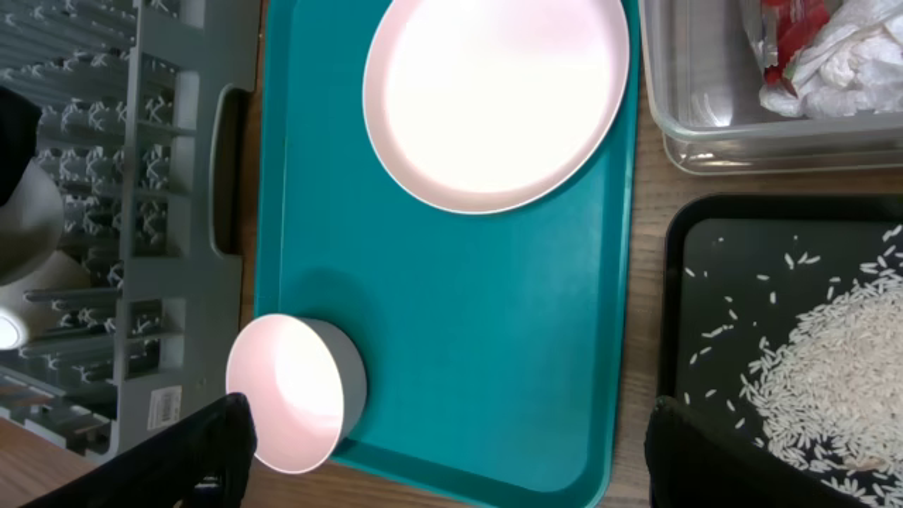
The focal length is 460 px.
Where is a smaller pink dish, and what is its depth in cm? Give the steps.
Pixel: (297, 373)
Edge pixels: (267, 317), (329, 453)
Apparent size = √((329 − 267)² + (453 − 317)²) = 149 px
Physical size ≈ 11.7 cm
Distance from the camera = focal length × physical size ÷ apparent size = 460 × 11.7 ÷ 149 = 36.1 cm
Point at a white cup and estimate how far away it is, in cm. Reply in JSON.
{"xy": [26, 318], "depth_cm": 42.3}
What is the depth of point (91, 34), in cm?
42.2
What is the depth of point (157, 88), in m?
0.357
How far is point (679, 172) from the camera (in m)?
0.272
